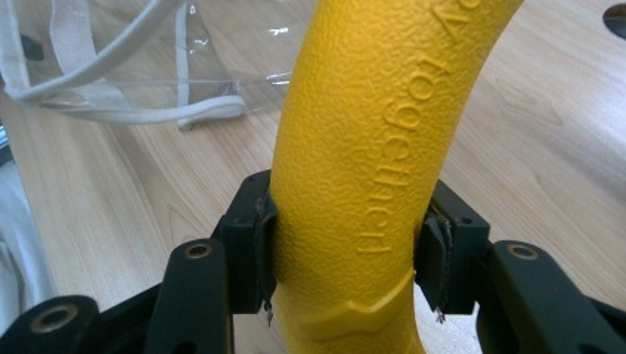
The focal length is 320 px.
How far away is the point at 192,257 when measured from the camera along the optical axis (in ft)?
0.22

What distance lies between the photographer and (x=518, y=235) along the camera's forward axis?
0.22 meters

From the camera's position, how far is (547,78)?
266 millimetres

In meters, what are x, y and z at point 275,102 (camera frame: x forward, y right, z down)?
(0.287, -0.033, -0.066)

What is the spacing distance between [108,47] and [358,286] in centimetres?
14.3

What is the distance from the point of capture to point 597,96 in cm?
25.4

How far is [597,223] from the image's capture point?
0.702ft

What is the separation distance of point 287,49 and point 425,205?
0.27 meters

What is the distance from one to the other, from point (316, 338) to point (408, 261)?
3.0cm

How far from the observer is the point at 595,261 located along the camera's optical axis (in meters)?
0.20

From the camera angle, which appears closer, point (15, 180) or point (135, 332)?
point (135, 332)

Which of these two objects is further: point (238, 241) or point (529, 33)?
point (529, 33)

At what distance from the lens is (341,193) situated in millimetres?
70

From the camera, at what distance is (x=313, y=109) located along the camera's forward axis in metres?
0.07

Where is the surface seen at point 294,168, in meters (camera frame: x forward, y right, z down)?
(0.074, -0.004, -0.002)

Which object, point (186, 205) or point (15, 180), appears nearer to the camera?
point (186, 205)

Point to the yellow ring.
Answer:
[355, 164]

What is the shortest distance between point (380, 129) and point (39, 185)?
1.089ft
